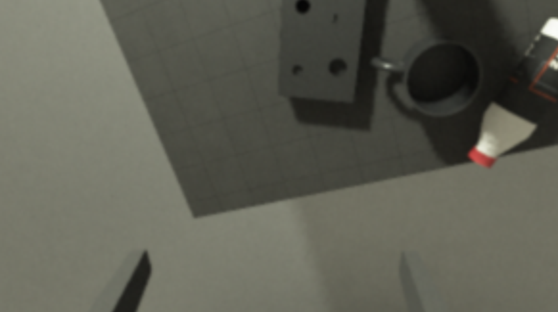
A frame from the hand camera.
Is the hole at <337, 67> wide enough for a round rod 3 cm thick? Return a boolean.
false
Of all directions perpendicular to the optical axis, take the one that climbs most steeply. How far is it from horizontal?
approx. 24 deg
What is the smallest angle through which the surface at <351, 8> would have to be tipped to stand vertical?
approx. 90 deg
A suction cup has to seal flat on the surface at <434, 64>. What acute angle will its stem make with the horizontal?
approx. 90 deg
